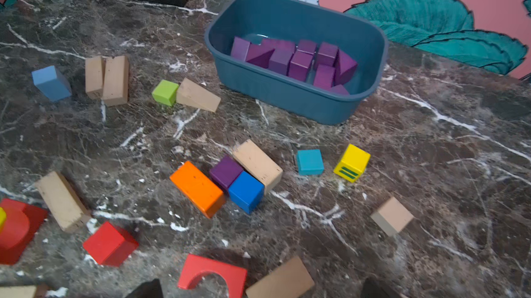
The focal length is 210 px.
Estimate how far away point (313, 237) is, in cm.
24.3
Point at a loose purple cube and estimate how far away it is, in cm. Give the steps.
Pixel: (226, 173)
Opposite edges: (216, 183), (236, 161)
Apparent size = √((236 - 216)² + (183 - 161)²) = 30 px
True size ≈ 3.4 cm
Depth = focal length × true size / apparent size = 210 × 3.4 / 30 = 23.8 cm
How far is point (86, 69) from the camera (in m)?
0.33
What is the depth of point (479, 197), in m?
0.27
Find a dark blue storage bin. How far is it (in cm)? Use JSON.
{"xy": [285, 93], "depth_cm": 28.4}
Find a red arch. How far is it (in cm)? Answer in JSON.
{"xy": [218, 267], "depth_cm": 19.9}
